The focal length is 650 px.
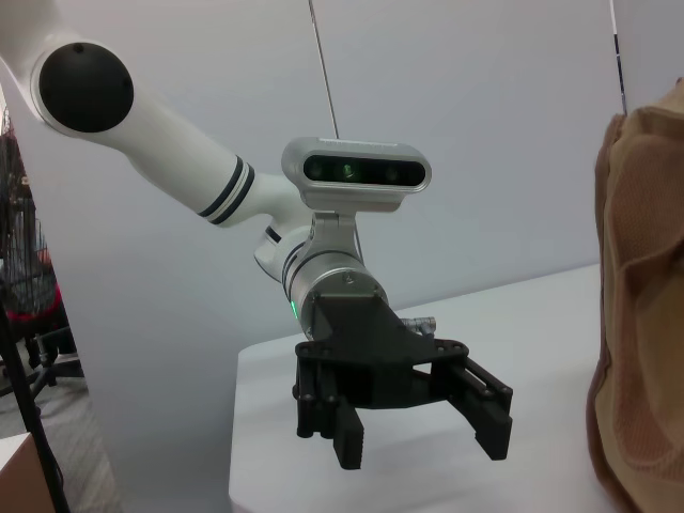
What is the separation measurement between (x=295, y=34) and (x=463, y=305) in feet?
1.351

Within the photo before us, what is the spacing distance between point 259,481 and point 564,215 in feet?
1.967

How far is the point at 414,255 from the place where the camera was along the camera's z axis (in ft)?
2.935

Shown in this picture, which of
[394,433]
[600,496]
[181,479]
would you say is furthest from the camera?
[181,479]

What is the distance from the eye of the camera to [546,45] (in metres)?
0.877

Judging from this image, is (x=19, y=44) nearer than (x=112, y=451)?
Yes

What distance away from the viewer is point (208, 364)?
0.886m

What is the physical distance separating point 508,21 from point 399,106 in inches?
7.18

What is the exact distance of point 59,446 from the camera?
249.7 centimetres

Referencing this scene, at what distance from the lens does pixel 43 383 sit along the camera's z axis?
307.9cm

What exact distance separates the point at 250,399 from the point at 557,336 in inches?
12.95

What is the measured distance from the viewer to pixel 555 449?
1.549ft

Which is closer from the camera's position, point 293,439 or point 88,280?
point 293,439

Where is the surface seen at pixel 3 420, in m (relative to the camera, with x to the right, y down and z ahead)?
(-1.467, 0.690, 2.773)

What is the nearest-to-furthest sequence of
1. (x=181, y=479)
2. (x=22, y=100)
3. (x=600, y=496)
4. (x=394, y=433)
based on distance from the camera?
1. (x=600, y=496)
2. (x=394, y=433)
3. (x=22, y=100)
4. (x=181, y=479)

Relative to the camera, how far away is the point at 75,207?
0.835 meters

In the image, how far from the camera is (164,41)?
81.2cm

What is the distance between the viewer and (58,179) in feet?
2.713

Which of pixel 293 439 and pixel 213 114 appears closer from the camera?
pixel 293 439

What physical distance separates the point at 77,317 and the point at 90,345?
0.133ft

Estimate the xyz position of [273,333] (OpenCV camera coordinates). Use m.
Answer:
(-0.105, 0.105, 0.891)

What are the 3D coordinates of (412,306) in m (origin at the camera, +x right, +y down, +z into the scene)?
(0.088, 0.067, 0.904)

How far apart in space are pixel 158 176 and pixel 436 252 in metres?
0.471
